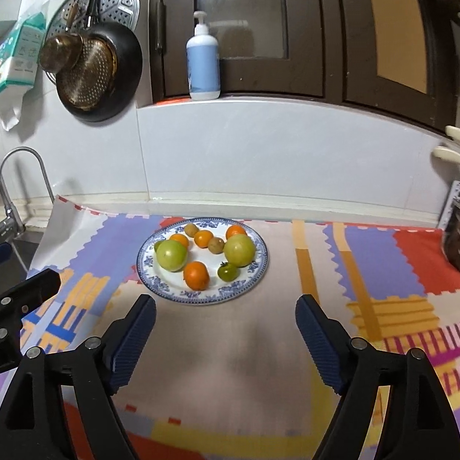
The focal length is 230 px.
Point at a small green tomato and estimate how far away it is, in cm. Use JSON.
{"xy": [228, 271], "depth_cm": 33.0}
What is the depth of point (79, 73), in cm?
29.2
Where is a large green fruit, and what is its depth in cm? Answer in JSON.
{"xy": [170, 255], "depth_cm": 33.5}
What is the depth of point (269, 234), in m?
0.43
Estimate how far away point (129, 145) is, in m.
0.42
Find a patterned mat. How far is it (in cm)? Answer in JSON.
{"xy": [388, 271], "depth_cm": 33.2}
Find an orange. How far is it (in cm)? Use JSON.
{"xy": [196, 275], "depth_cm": 30.5}
